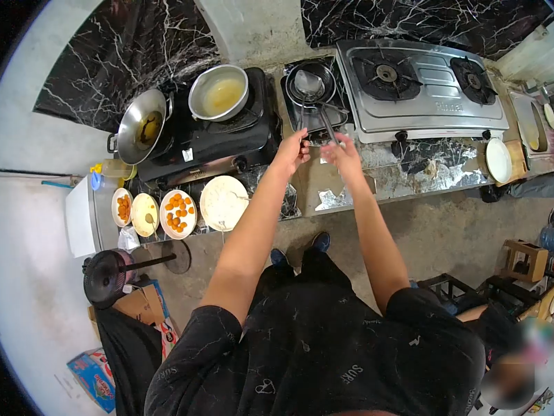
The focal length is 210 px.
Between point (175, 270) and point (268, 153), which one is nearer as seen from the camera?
point (268, 153)

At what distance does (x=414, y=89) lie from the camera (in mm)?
499

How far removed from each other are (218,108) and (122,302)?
5.467 ft

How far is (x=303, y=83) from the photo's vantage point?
63.7 centimetres

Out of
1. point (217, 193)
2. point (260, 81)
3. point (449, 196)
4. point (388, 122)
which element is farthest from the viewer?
point (449, 196)

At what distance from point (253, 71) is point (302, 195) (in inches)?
18.41

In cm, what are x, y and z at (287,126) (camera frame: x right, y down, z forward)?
(3.4, -28.5, 70.7)

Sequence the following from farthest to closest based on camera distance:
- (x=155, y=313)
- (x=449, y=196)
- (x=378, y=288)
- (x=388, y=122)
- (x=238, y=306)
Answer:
(x=155, y=313) > (x=449, y=196) > (x=388, y=122) > (x=378, y=288) > (x=238, y=306)

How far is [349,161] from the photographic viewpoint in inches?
18.77

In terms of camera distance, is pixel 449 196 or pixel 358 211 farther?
pixel 449 196

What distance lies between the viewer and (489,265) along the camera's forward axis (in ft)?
3.744

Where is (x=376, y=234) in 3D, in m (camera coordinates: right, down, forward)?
(0.216, 0.058, 0.426)

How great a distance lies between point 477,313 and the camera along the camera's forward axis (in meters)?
0.598

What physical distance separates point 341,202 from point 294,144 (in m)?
0.284

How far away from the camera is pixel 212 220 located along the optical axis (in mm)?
762

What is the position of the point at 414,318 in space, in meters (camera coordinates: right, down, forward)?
(0.213, 0.176, 0.249)

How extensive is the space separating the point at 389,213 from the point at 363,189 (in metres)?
1.125

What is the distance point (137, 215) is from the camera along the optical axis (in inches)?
33.46

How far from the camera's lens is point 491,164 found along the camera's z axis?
502mm

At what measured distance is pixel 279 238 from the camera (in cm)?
154.9

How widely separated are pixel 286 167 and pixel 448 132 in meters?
0.606

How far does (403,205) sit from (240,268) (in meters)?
1.443

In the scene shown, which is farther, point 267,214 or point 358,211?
point 358,211
